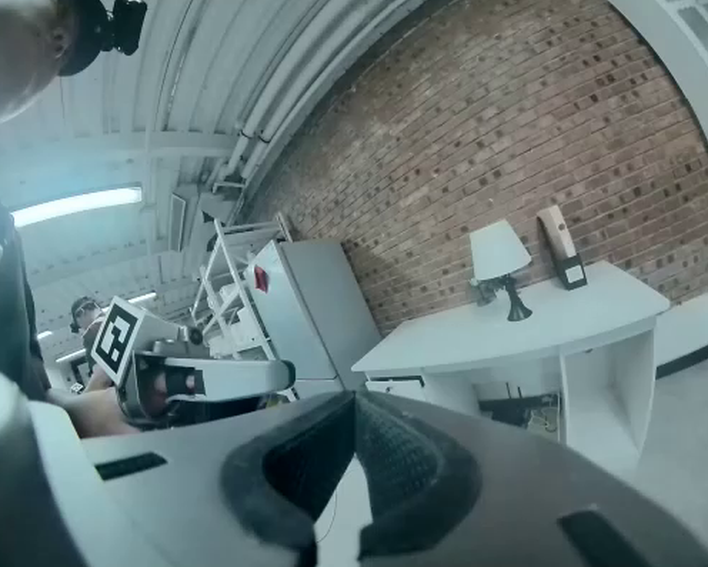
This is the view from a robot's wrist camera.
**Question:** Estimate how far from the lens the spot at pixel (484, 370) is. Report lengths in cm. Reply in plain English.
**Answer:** Relative to the camera, the spot at pixel (484, 370) sits at a depth of 105.9 cm.

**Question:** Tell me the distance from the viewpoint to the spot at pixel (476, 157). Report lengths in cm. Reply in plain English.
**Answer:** The range from the camera to the spot at pixel (476, 157) is 90.9 cm.

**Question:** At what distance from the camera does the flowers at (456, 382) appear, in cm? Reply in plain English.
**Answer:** I can't tell, because I don't see any flowers.

